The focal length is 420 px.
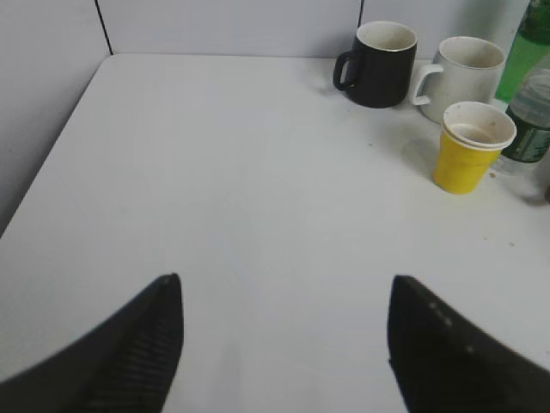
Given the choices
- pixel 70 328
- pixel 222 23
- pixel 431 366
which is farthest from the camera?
pixel 222 23

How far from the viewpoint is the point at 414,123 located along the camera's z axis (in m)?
0.571

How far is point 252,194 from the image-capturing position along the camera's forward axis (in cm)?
47.3

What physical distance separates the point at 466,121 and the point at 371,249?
0.608 feet

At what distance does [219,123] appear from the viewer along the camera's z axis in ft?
1.841

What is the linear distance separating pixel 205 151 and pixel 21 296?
24.6 centimetres

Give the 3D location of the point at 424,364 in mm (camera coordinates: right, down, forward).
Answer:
(33, 38, 94)

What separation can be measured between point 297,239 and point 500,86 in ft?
1.258

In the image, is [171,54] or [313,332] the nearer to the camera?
[313,332]

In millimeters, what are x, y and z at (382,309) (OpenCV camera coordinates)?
(97, 105, 380)

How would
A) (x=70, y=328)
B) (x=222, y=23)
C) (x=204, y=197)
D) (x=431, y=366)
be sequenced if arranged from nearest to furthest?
1. (x=431, y=366)
2. (x=70, y=328)
3. (x=204, y=197)
4. (x=222, y=23)

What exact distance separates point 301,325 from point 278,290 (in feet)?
0.128

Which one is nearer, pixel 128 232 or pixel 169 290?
pixel 169 290

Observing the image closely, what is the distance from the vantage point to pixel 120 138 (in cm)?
53.6

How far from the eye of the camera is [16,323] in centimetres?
36.5

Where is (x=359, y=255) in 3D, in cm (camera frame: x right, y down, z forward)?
(8.4, 6.2, 42.0)

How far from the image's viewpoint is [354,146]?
0.534 m

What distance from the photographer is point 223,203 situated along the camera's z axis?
0.463 meters

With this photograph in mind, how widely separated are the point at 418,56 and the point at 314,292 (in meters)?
0.467

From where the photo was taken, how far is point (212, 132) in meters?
0.548

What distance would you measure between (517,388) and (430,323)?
25 millimetres

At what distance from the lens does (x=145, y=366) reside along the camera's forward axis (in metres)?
0.090

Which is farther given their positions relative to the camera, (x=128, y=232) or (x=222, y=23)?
(x=222, y=23)
